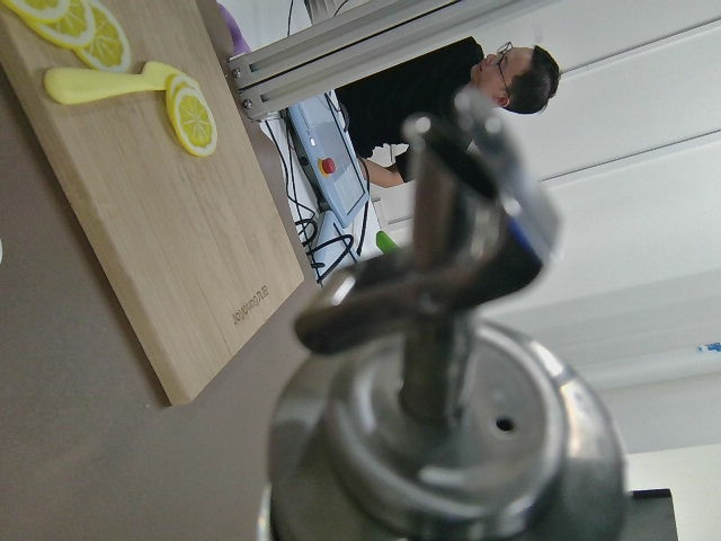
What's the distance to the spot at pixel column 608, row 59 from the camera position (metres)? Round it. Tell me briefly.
The spot at pixel column 608, row 59 sits about 2.13 m away.
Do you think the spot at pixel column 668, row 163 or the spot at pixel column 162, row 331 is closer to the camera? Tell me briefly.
Looks like the spot at pixel column 162, row 331.
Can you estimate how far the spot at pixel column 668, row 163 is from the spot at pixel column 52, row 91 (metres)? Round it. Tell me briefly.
They're about 2.42 m apart.
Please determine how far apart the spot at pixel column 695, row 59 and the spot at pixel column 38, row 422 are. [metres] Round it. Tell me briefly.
Roughly 2.49 m in a straight line.
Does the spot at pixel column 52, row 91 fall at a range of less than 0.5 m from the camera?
Yes.
